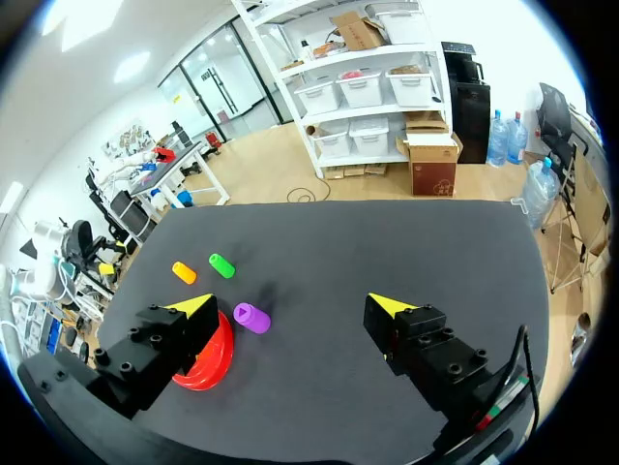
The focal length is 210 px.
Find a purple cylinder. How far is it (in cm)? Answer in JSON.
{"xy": [248, 315], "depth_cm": 26.0}
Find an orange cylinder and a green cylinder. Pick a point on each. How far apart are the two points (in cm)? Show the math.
Orange cylinder: at (181, 270), depth ≈ 40.6 cm
Green cylinder: at (218, 262), depth ≈ 37.0 cm
Gap in the image plane ≈ 11.7 cm
Depth gap = 40.6 - 37.0 = 3.6 cm
Distance = sqrt(gap in the image plane^2 + depth gap^2) = sqrt(11.7^2 + 3.6^2) = 12.2 cm
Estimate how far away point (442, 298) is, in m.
0.217
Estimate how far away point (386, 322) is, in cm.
8.1
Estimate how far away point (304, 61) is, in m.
1.069
